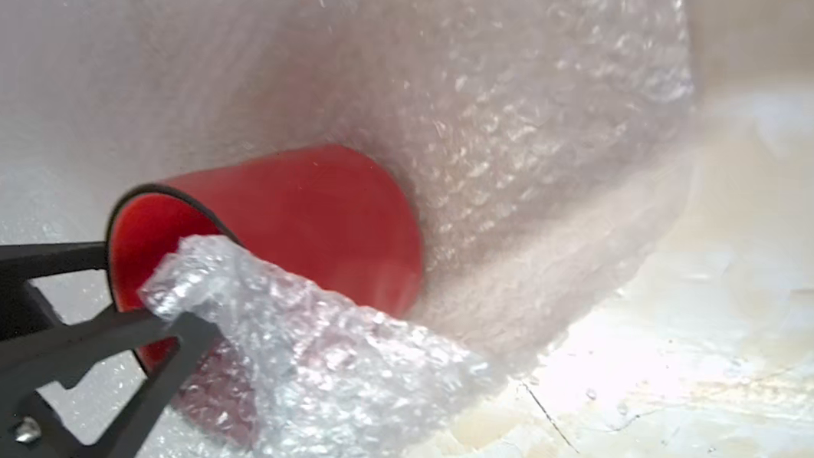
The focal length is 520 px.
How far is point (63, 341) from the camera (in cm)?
16.2
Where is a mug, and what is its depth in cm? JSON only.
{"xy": [320, 222], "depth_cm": 17.7}
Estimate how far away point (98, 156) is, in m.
0.295
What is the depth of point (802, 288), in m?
0.160
